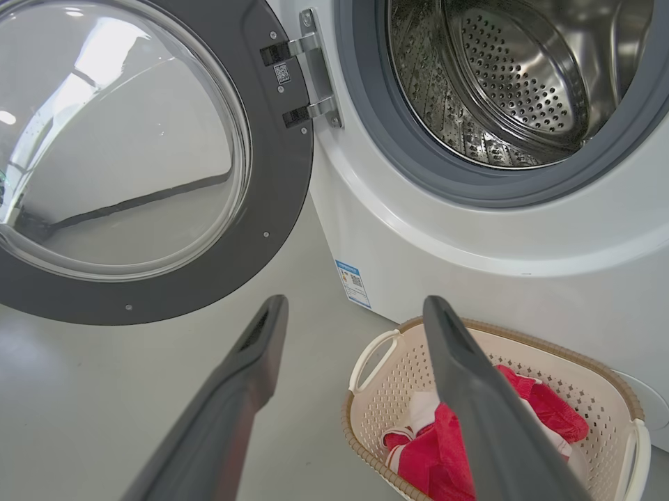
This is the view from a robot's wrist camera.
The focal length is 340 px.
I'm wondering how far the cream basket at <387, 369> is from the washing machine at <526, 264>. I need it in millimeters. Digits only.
213
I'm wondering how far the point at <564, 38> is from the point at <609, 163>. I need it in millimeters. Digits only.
387
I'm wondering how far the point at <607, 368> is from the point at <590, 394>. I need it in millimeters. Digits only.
37
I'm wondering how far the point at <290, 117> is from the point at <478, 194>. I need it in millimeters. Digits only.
241
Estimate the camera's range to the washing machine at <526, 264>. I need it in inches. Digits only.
14.4
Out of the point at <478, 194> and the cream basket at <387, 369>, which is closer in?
point at <478, 194>
